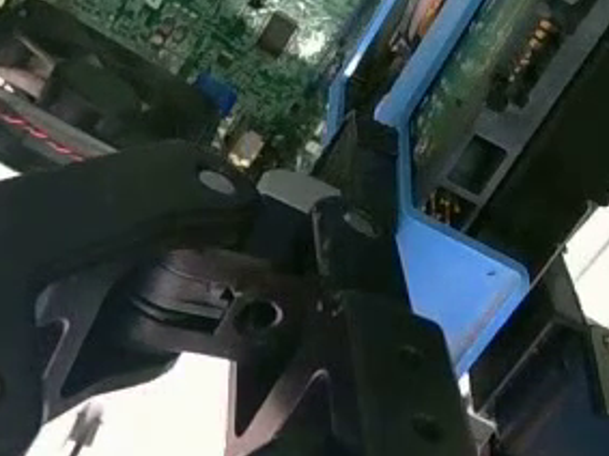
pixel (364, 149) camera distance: 14.4cm.
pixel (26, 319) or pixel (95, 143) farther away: Pixel (95, 143).
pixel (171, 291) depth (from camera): 10.9cm.
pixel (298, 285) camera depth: 11.4cm.
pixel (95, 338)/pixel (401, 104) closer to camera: Pixel (95, 338).
